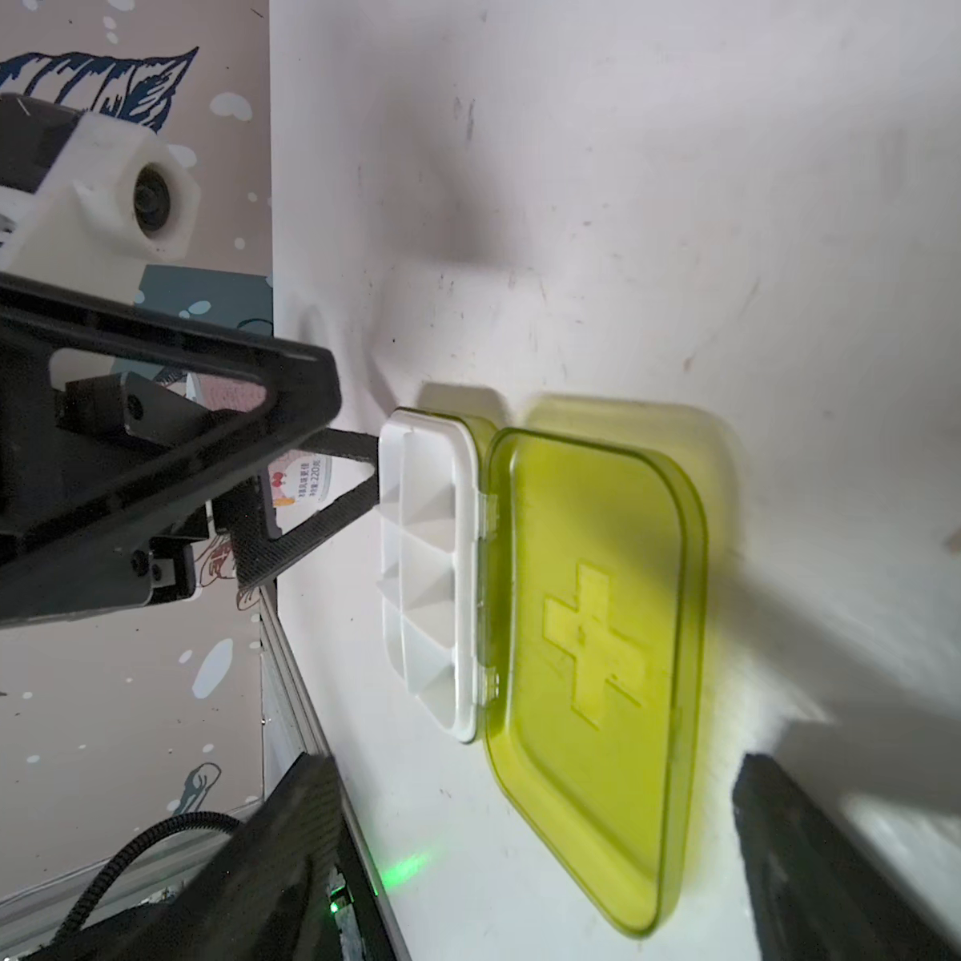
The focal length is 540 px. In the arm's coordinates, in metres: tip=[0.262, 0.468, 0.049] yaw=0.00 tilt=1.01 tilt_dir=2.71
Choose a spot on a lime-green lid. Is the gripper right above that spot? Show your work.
Lime-green lid: pixel (595, 649)
Where the gripper would land: (665, 725)
Error right in the picture ≈ -0.021 m
Error up in the picture ≈ 0.008 m
Picture right, in the arm's axes = (cos(yaw), sin(yaw)) = (cos(0.00), sin(0.00)) = (1.000, 0.000)
Picture up, in the arm's axes = (-sin(yaw), cos(yaw)) = (0.000, 1.000)
Move = error right × picture right + error up × picture up = -0.021 × (1.000, 0.000) + 0.008 × (0.000, 1.000) = (-0.021, 0.008) m
Target = tip + move = (0.262, 0.468) + (-0.021, 0.008) = (0.241, 0.476) m
Distance to move = √((-0.021)² + 0.008²) = 0.022 m
Lined up (within 0.02 m)? 0.022 ≥ 0.02, so no
